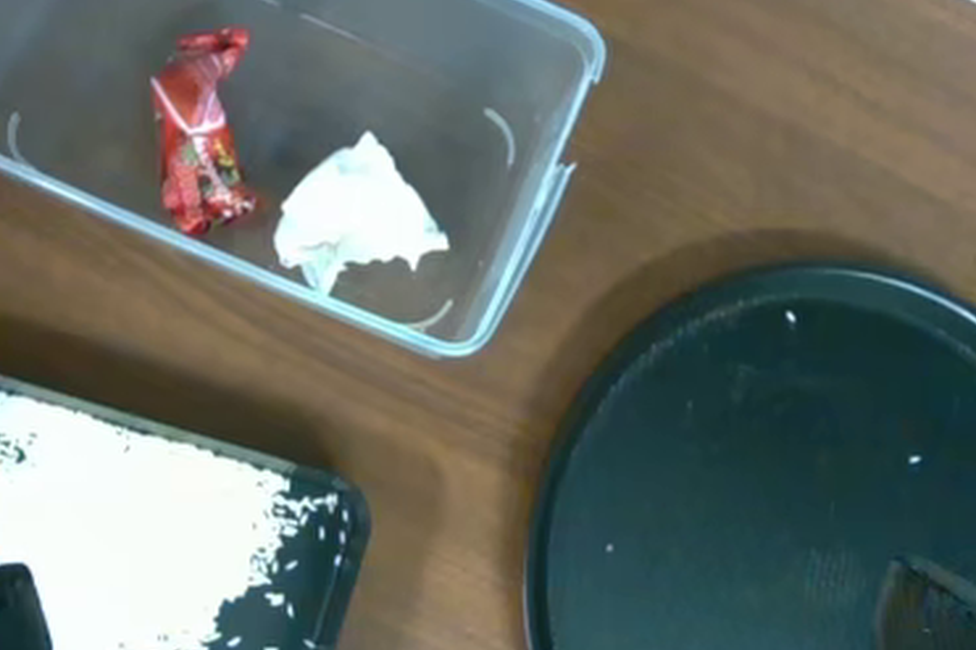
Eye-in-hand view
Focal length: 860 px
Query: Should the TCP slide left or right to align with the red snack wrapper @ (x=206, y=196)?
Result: Left.
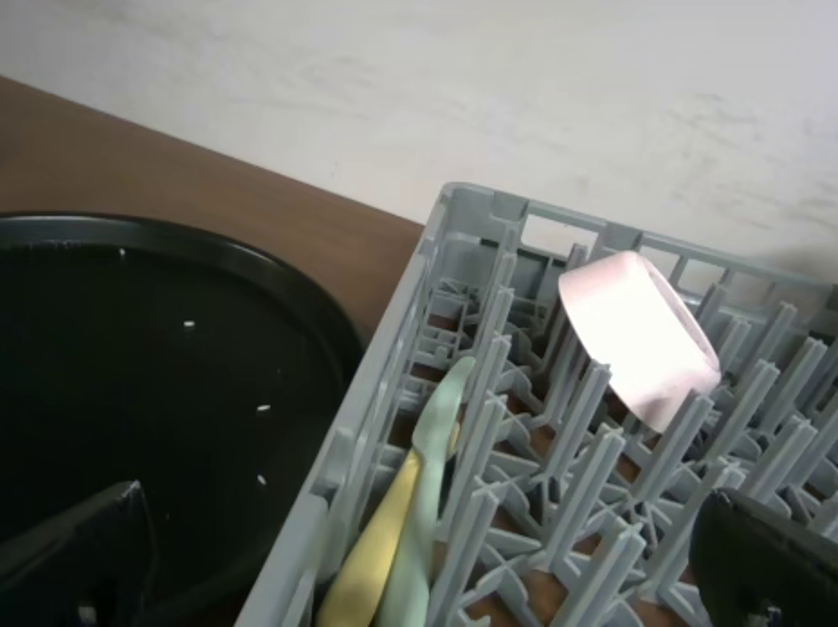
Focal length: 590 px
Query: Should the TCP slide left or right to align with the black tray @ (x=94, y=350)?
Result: Left.
